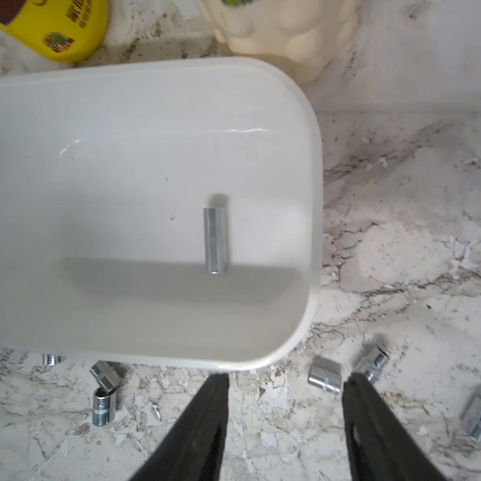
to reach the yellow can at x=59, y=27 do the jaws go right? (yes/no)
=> No.
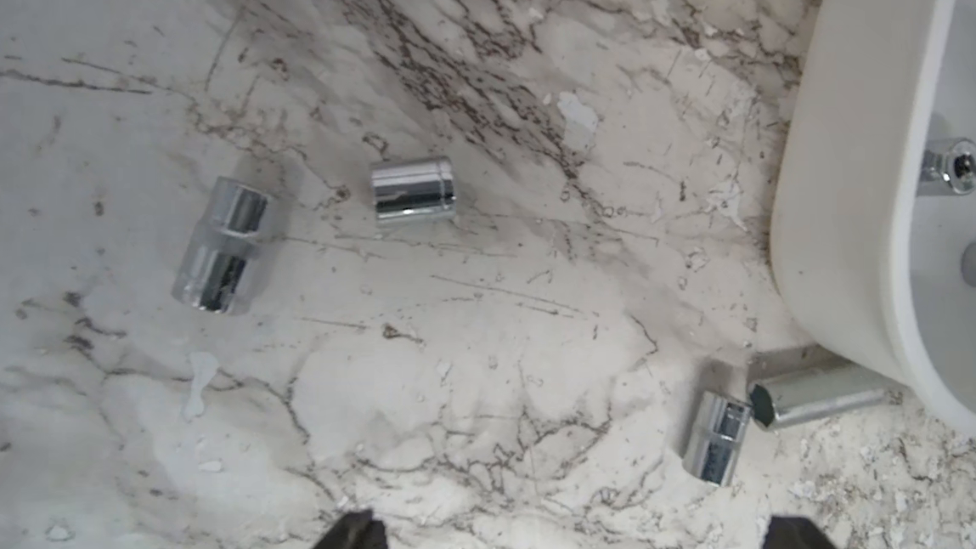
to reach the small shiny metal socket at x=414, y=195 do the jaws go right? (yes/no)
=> No.
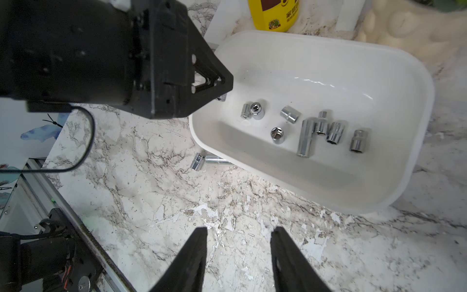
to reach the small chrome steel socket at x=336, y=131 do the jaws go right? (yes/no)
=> Yes.
